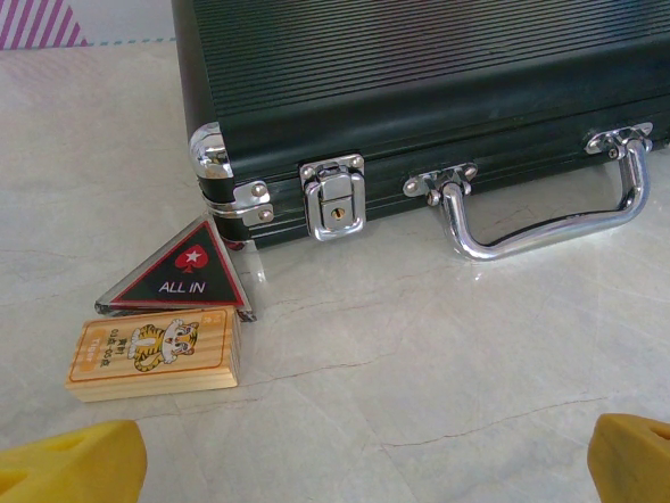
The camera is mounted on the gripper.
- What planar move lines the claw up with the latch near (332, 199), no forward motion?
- left by 0.5 inches, then up by 0.7 inches
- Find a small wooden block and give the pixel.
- (151, 354)
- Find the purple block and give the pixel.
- I don't see the purple block anywhere in the frame.
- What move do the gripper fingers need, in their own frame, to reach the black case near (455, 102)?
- right by 1.5 inches, then up by 2.2 inches, then forward by 5.0 inches
